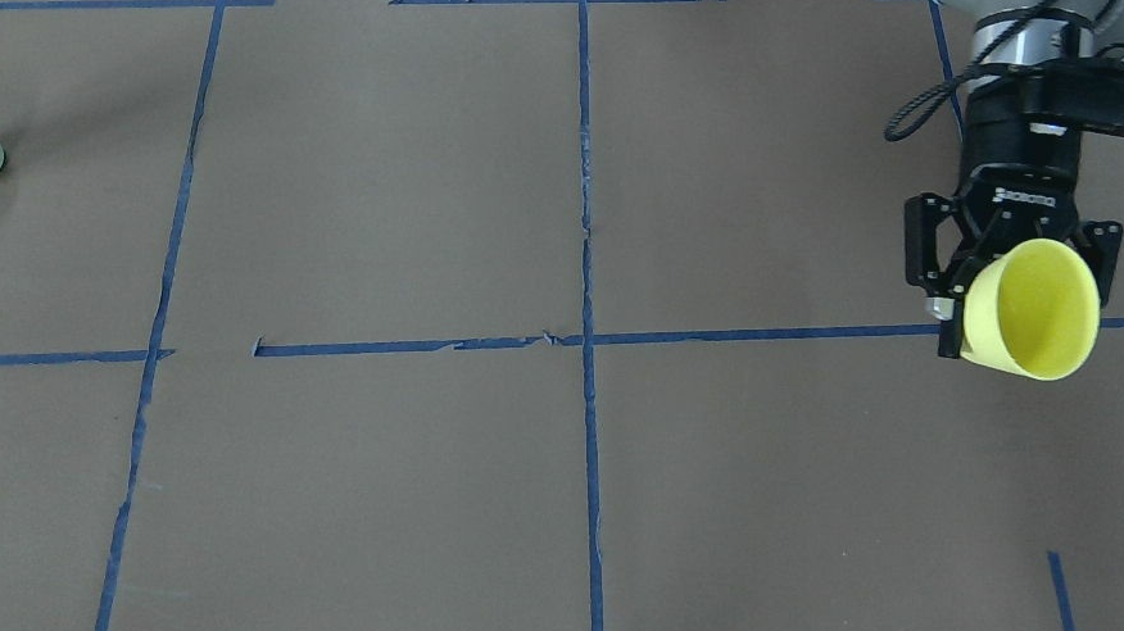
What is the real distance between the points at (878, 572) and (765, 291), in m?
0.268
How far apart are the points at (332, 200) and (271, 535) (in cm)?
31.7
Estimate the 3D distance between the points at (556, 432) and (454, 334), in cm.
13.4
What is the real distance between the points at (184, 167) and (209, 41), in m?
0.157
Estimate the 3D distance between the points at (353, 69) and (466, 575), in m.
0.530
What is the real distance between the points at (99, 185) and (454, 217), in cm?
35.5
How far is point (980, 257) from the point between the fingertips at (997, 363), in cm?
7.2
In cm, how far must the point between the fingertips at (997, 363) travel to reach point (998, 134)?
14.9
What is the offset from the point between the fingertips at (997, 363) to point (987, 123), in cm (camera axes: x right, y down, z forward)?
-0.8, -15.6, -0.4
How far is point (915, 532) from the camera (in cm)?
77.7
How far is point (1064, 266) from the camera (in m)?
0.551
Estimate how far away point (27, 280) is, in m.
0.837
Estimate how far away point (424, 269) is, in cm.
85.2
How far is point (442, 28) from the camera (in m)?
0.973
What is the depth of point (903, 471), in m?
0.797
